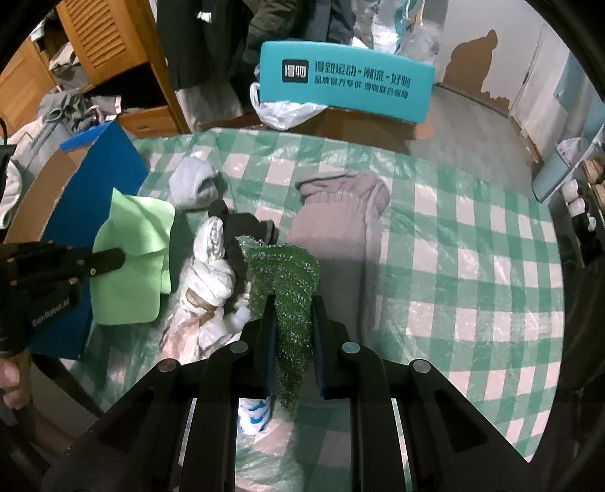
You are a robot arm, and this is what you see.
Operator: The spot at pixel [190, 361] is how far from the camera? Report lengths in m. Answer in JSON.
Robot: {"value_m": 0.159}
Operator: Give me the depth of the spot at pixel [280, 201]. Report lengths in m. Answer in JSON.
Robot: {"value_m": 0.259}
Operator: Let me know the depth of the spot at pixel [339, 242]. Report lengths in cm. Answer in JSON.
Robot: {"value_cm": 18.2}
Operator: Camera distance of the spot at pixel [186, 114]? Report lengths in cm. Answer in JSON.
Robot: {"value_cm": 63.2}
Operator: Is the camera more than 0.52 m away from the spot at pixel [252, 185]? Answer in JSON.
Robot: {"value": false}
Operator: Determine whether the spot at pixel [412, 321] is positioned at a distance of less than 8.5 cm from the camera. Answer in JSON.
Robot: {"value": false}
